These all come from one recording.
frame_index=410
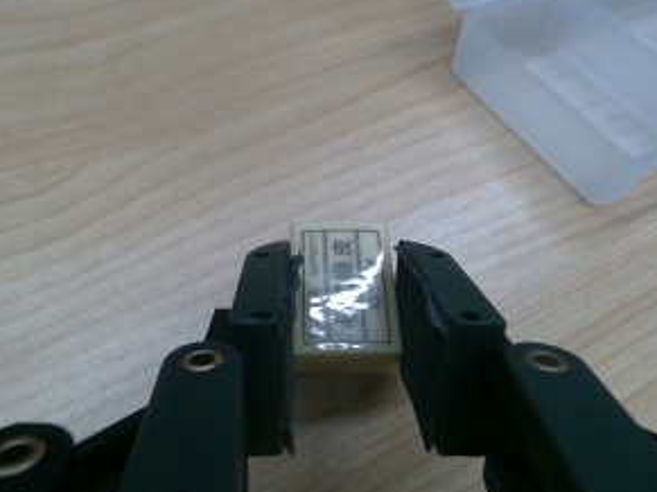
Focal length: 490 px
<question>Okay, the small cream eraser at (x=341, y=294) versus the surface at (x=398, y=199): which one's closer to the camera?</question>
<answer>The small cream eraser at (x=341, y=294)</answer>
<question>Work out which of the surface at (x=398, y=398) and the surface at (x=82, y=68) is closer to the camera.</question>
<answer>The surface at (x=398, y=398)</answer>
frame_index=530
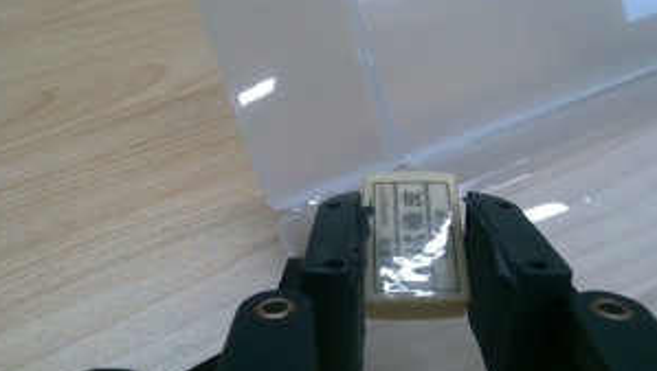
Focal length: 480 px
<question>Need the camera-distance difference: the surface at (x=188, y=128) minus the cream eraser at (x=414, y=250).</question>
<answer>85 mm</answer>
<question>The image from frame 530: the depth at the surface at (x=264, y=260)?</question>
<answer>152 mm</answer>
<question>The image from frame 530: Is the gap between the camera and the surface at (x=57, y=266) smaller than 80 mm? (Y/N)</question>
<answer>N</answer>
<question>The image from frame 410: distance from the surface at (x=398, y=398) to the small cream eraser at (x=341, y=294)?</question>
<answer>25 mm</answer>
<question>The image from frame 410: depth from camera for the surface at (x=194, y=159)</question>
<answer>146 mm</answer>
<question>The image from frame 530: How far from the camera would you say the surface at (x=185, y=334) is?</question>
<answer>139 mm</answer>
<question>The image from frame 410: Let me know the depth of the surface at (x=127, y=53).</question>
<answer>171 mm</answer>
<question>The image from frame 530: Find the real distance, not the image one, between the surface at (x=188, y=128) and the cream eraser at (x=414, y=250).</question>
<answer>116 mm</answer>
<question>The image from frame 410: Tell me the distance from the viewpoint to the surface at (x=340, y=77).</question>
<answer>169 mm</answer>
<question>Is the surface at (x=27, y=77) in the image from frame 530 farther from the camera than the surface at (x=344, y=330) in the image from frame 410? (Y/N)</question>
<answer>Y</answer>
